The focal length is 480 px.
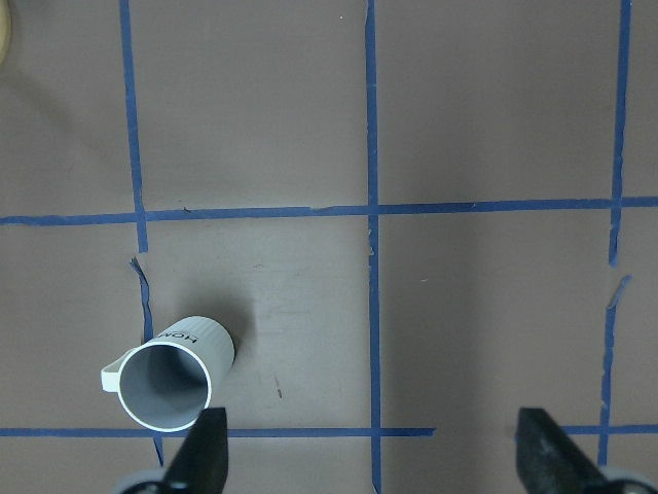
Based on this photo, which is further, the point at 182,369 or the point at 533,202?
the point at 182,369

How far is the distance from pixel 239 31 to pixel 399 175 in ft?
0.70

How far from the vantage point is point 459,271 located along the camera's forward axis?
0.49 metres

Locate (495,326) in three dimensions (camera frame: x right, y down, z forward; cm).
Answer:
(17.0, 8.1, 49.6)

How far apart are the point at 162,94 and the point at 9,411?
0.39 metres

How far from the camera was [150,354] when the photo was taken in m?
0.47

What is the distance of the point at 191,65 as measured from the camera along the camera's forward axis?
477 mm

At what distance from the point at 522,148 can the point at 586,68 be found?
0.313 feet

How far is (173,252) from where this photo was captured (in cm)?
50.2

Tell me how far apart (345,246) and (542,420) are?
36.6 centimetres

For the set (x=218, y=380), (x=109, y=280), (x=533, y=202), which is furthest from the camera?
(x=109, y=280)

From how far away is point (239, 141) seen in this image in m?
0.48

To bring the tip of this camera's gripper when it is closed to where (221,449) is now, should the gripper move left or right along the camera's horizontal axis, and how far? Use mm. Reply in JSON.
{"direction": "left", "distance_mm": 45}

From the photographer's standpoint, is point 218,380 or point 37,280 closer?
point 218,380

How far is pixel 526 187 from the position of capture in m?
0.48

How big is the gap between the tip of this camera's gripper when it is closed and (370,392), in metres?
0.36

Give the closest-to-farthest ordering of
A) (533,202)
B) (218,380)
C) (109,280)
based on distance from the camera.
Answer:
1. (218,380)
2. (533,202)
3. (109,280)

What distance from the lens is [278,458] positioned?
526 mm

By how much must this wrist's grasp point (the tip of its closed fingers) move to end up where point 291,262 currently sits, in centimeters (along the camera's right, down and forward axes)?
(-5.5, -4.3, 33.8)

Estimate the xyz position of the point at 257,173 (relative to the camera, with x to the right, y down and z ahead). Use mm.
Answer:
(-76, -77, 488)

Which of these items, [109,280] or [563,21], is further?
[109,280]

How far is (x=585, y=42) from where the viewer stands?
457 mm

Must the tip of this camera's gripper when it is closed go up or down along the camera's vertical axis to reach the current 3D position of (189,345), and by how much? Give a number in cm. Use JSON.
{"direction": "down", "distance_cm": 2.8}

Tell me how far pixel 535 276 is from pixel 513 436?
0.574 ft

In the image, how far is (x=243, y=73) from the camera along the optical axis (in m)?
0.48

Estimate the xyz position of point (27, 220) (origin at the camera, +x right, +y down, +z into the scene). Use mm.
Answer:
(-323, -30, 505)

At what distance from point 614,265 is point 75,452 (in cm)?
61.6
